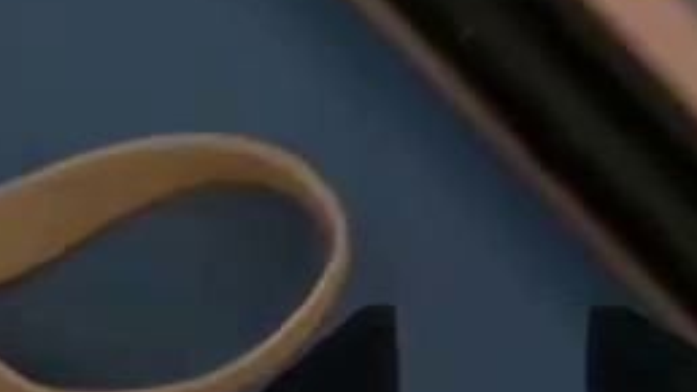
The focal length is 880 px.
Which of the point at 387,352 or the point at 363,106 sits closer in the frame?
the point at 387,352

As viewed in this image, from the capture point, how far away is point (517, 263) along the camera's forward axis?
0.487ft

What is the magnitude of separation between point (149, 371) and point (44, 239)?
0.027 meters

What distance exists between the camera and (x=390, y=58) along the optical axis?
15.2 cm

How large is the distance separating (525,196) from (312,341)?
0.144 feet

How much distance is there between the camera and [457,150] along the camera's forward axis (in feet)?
0.493

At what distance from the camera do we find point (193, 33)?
15.1 centimetres

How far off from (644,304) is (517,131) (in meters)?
0.037

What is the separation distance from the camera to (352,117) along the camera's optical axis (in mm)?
150

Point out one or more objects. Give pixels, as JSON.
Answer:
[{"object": "tan rubber band", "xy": [87, 282]}]

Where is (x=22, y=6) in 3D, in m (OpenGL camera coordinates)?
(-0.054, 0.031, -0.150)

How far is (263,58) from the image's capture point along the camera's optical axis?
151 mm

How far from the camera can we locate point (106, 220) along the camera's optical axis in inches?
5.69

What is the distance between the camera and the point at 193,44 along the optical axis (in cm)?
15.1

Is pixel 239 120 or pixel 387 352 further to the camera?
pixel 239 120

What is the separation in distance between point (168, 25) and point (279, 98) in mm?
22

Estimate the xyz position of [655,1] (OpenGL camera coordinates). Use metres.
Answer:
(0.054, 0.034, -0.151)
